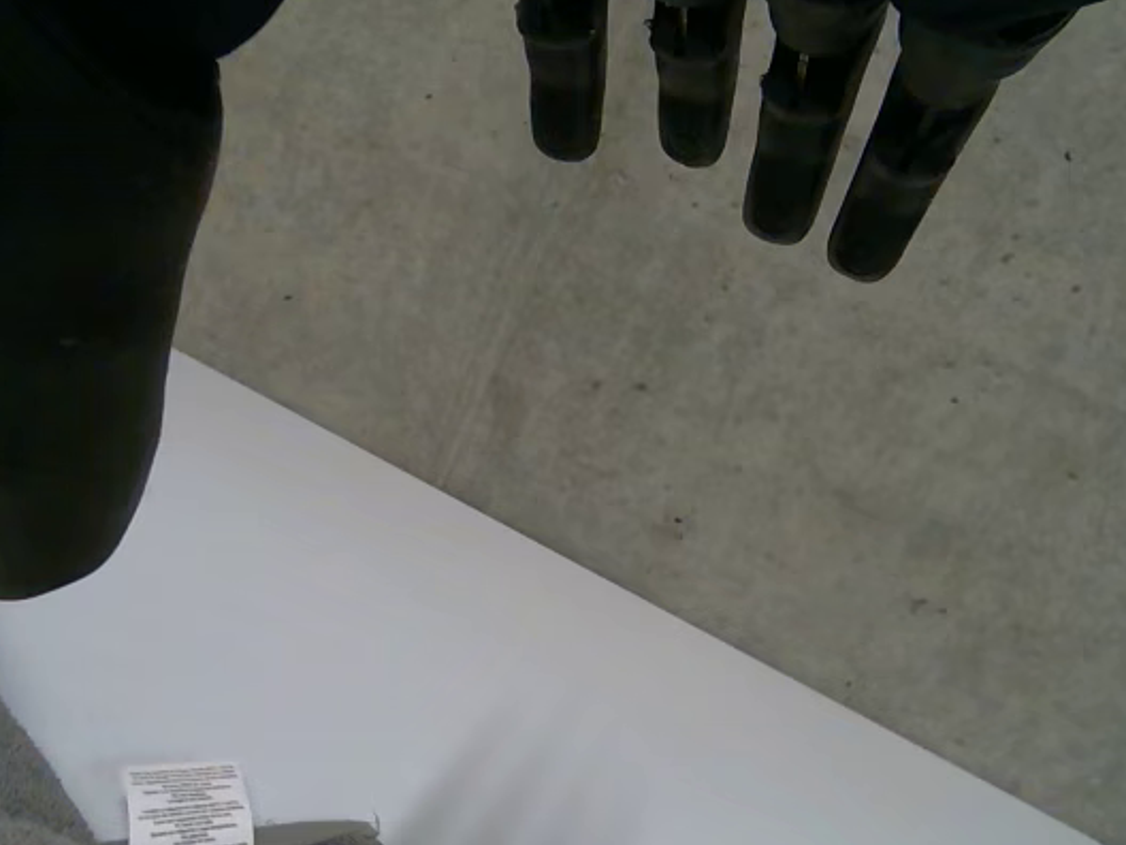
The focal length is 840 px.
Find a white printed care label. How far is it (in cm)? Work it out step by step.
Location: (188, 807)
Endpoints: (128, 819), (250, 813)
Span in the image = sqrt((250 - 128)**2 + (819 - 813)**2) = 122 px
True span ~ 4.4 cm
Distance = focal length * true span / span in the image = 840 * 4.4 / 122 = 30.3 cm
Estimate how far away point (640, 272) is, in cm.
69.3
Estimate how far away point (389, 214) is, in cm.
75.4
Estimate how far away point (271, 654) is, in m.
0.477
